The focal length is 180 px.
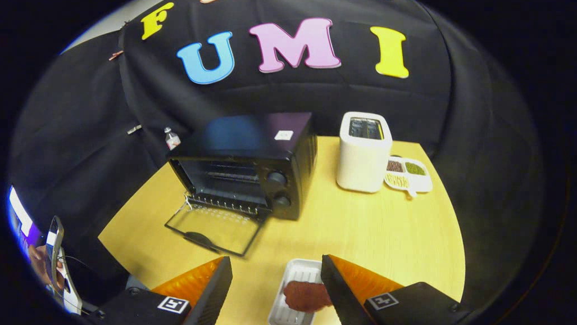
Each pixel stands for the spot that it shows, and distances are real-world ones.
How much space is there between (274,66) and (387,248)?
0.83m

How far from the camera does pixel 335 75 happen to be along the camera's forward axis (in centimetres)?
68.1

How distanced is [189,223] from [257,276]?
263 millimetres

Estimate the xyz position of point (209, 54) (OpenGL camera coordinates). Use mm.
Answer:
(-354, 618, -680)

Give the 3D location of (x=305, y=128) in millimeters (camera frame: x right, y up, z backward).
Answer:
(38, 88, -409)

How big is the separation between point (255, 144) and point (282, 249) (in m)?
0.25

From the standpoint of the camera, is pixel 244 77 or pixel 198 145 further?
pixel 244 77

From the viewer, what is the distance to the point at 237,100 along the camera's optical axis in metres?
0.84

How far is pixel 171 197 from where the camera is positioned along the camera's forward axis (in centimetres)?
54.0

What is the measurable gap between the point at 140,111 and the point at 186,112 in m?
0.40

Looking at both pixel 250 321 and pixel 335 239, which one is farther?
pixel 335 239

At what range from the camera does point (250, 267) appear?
306mm

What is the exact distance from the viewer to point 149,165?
1.05 meters

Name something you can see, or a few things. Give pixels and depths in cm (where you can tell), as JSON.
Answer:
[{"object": "ribbed white rectangular tray", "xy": [296, 317], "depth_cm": 19.3}, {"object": "food", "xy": [305, 296]}, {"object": "smooth white toaster", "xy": [363, 155], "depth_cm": 38.7}, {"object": "round wooden table", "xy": [386, 234], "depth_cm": 32.7}]

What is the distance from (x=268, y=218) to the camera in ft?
1.36

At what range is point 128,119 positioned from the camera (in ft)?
2.82

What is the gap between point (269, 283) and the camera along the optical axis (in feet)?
0.89

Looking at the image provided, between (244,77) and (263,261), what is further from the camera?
(244,77)
